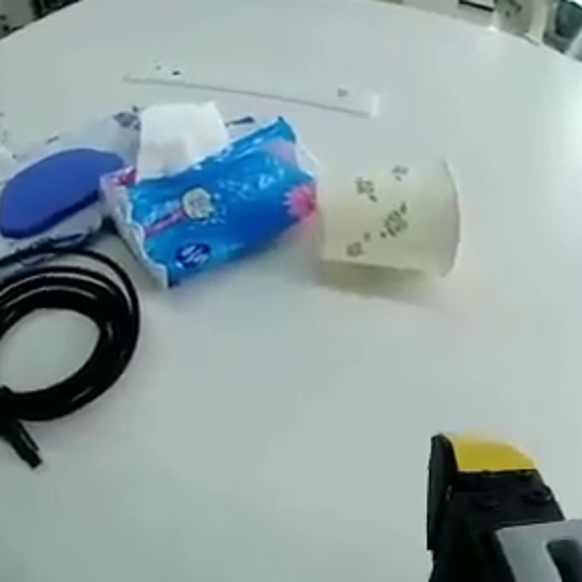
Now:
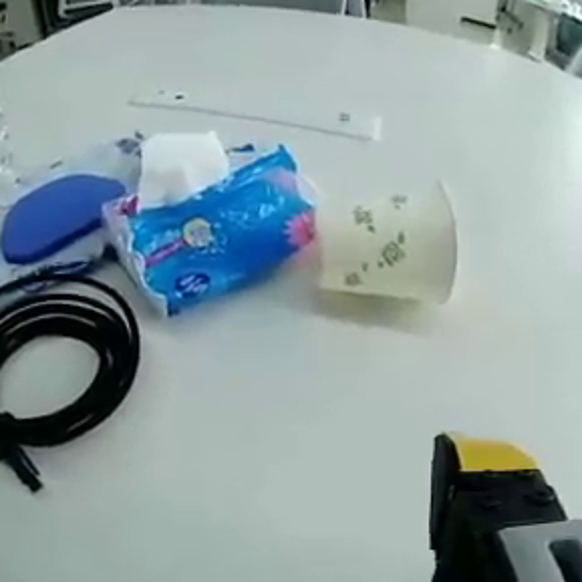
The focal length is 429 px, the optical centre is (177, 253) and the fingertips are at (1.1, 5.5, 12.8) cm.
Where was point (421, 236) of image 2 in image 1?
[423, 207]
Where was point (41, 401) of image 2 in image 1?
[39, 374]
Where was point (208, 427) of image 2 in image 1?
[209, 399]
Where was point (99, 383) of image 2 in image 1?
[99, 356]
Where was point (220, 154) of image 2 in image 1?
[219, 125]
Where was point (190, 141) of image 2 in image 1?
[189, 113]
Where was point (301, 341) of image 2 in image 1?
[302, 312]
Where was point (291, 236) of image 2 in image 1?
[291, 207]
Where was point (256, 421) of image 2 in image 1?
[258, 392]
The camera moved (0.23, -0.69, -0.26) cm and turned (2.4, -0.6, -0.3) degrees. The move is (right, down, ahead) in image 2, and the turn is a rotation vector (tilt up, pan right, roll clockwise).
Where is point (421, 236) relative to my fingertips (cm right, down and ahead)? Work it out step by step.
Same point in image 1: (423, 207)
Lens distortion: too large to triangulate
Depth ≈ 21.2 cm
Right of the camera ≈ 13.6 cm
Down from the camera ≈ -0.9 cm
From the fingertips = (right, down, depth) - fingertips = (13.6, -0.9, 21.2) - (1.1, 5.5, 12.8) = (12.5, -6.4, 8.4) cm
Between the fingers? no
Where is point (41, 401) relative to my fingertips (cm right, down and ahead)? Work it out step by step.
Same point in image 1: (39, 374)
Lens distortion: too large to triangulate
Depth ≈ 23.2 cm
Right of the camera ≈ -8.0 cm
Down from the camera ≈ 8.7 cm
From the fingertips = (right, down, depth) - fingertips = (-8.0, 8.7, 23.2) - (1.1, 5.5, 12.8) = (-9.1, 3.2, 10.4) cm
Between the fingers? no
